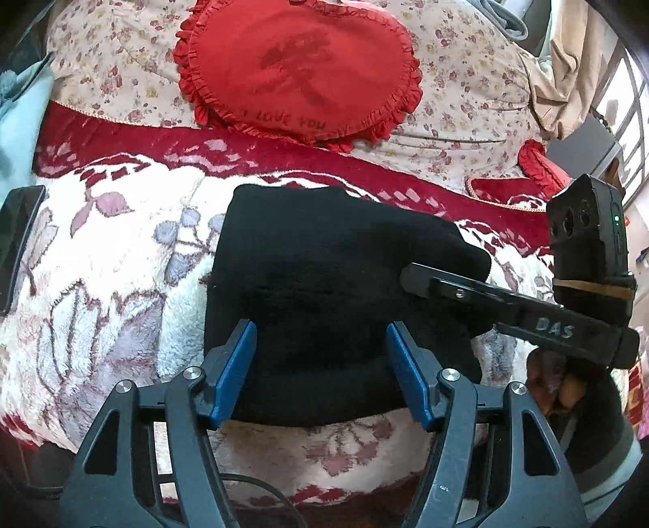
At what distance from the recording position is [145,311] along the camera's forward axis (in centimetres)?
13.8

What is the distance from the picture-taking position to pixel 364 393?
0.421ft

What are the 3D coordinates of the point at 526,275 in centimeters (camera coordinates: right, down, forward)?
(36.4, 1.2, 33.6)

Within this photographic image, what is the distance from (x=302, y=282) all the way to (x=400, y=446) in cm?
15.6

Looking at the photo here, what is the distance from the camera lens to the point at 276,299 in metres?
0.14

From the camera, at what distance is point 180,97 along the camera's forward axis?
34.0 cm

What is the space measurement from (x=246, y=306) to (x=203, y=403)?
0.07 m

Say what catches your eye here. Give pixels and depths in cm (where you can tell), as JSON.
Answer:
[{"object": "red heart-shaped ruffled cushion", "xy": [300, 69], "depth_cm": 28.7}, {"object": "dark phone-like slab", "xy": [19, 243]}, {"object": "black pants", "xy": [324, 293], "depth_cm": 14.8}, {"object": "cable", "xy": [257, 482]}]

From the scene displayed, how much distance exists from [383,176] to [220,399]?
1.149ft

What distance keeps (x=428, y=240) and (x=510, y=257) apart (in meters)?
0.30

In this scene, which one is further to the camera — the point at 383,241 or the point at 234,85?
the point at 234,85

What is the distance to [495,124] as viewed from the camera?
51.9 cm

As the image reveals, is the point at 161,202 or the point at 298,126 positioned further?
the point at 298,126

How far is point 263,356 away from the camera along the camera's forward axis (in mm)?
131

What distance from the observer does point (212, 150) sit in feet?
0.82

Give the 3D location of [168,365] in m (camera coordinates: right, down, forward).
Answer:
(-0.098, 0.062, 0.131)

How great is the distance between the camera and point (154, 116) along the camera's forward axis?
336 millimetres

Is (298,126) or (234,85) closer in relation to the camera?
(234,85)
